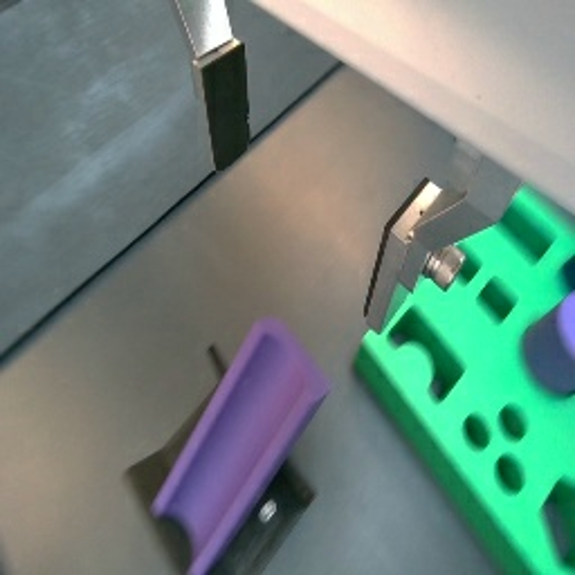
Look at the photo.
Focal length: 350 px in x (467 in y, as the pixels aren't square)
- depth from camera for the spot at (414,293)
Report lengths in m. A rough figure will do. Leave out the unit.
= 0.33
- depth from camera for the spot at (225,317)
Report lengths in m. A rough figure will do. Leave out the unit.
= 0.38
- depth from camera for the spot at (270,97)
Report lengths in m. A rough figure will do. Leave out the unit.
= 0.47
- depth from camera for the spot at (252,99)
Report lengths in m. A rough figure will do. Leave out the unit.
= 0.46
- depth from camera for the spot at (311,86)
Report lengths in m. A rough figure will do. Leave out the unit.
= 0.50
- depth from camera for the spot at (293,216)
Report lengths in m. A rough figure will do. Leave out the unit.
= 0.42
